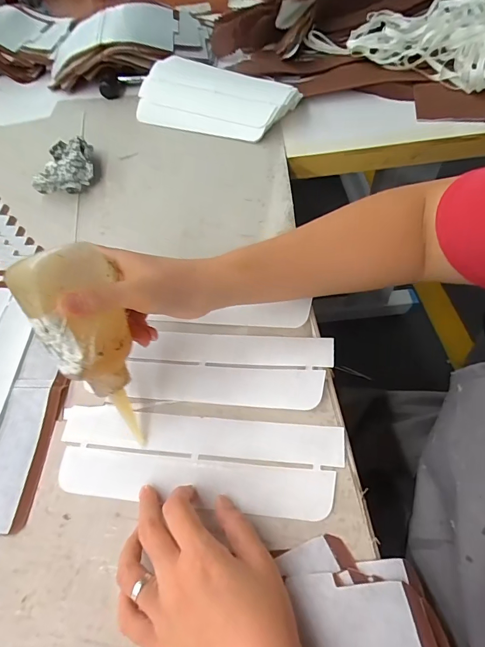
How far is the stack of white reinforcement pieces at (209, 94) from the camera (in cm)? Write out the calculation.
Opposite edges: (142, 82), (282, 117)
Real size: about 21.2 cm
Apparent size = sqrt((282 - 142)^2 + (117 - 82)^2) = 144 px
Focal length: about 390 px
Distance = focal length * real size / apparent size = 390 * 21.2 / 144 = 57.4 cm
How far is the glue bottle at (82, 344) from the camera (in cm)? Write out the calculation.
Opposite edges: (28, 256), (142, 445)
Real size: about 16.5 cm
Apparent size = sqrt((142 - 28)^2 + (445 - 256)^2) = 221 px
Distance = focal length * real size / apparent size = 390 * 16.5 / 221 = 29.1 cm
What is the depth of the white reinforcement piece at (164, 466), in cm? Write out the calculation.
Opposite edges: (62, 441), (344, 467)
Real size: about 22.5 cm
Apparent size = sqrt((344 - 62)^2 + (467 - 441)^2) = 283 px
Distance = focal length * real size / apparent size = 390 * 22.5 / 283 = 31.0 cm
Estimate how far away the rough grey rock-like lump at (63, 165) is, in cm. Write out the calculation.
Opposite edges: (33, 177), (94, 177)
Real size: about 8.0 cm
Apparent size = 94 - 33 = 61 px
Distance = focal length * real size / apparent size = 390 * 8.0 / 61 = 51.1 cm
